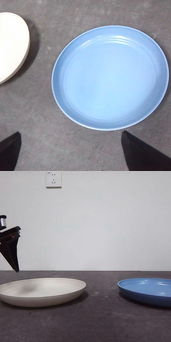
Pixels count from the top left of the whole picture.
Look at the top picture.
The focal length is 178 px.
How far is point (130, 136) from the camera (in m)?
0.11
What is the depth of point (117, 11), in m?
0.38
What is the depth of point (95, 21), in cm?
39.0
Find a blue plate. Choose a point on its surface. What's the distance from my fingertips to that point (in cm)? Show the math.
Where the fingertips would meet: pixel (72, 137), depth ≈ 12.3 cm
Blue plate: pixel (111, 77), depth ≈ 32.7 cm
Ahead = object depth − fingertip depth = 32.7 − 12.3 = 20.4 cm
Right of the fingertips ≈ 7.3 cm
Down from the fingertips ≈ -6.1 cm
Total distance = √(ahead² + right² + down²) = √(20.4² + 7.3² + (-6.1)²) = 22.5 cm
